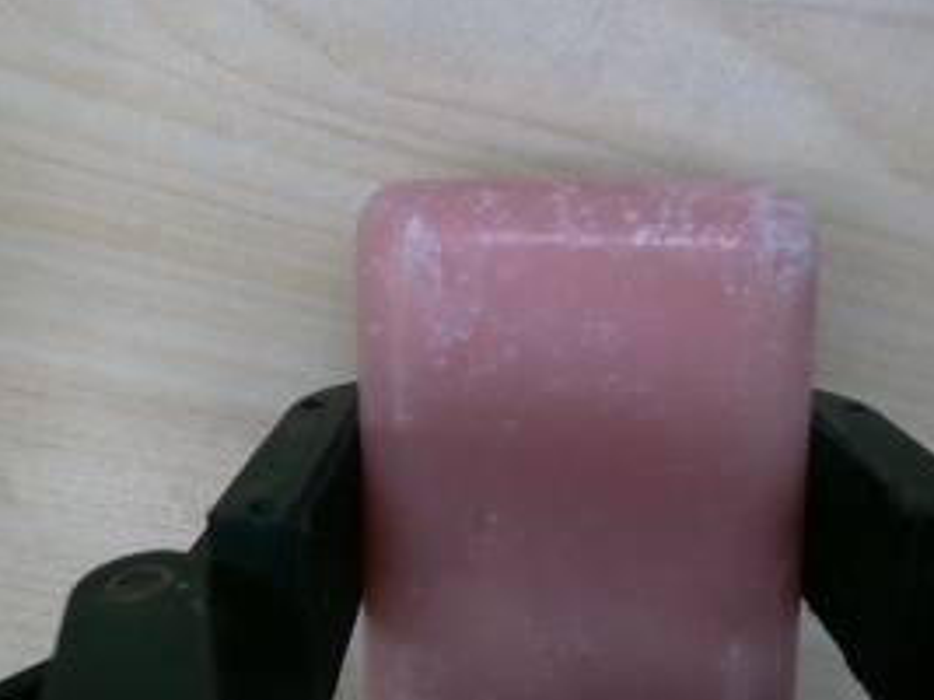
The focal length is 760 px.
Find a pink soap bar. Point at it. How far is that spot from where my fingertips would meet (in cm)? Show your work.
Where the fingertips would meet: at (569, 435), depth ~ 11.2 cm
Pink soap bar: at (589, 313), depth ~ 7.3 cm
Ahead = object depth - fingertip depth = 7.3 - 11.2 = -3.9 cm
Right of the fingertips ~ -0.1 cm
Down from the fingertips ~ -1.4 cm
Distance = sqrt(ahead**2 + right**2 + down**2) = sqrt((-3.9)**2 + (-0.1)**2 + (-1.4)**2) = 4.1 cm
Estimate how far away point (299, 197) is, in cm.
11.0
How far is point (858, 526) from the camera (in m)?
0.076
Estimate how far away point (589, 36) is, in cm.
10.8
